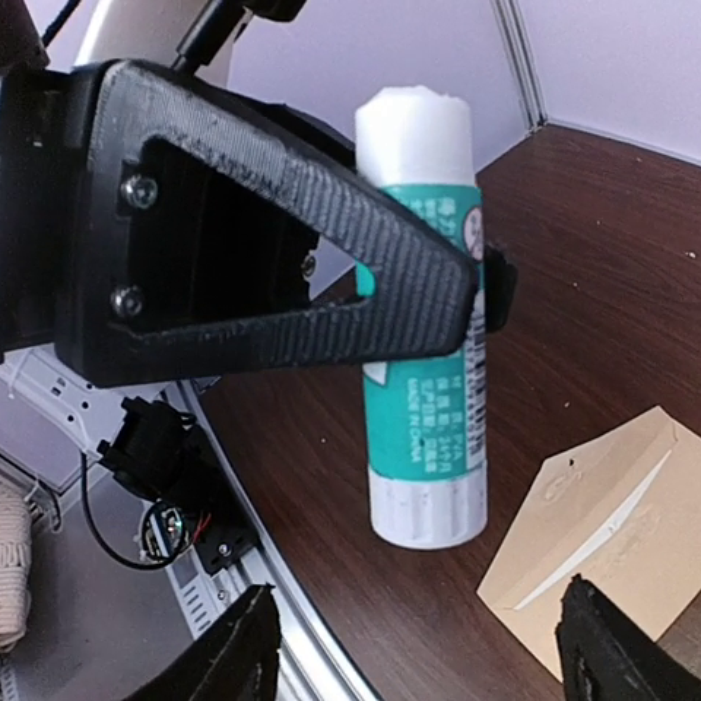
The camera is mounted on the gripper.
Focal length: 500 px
Measured at the fingertips, my distance to the envelope at (x=643, y=507) is 32.1 cm.
From the end effector fingertips to the white-and-teal glue stick tube at (x=425, y=405) it is 4.6 cm.
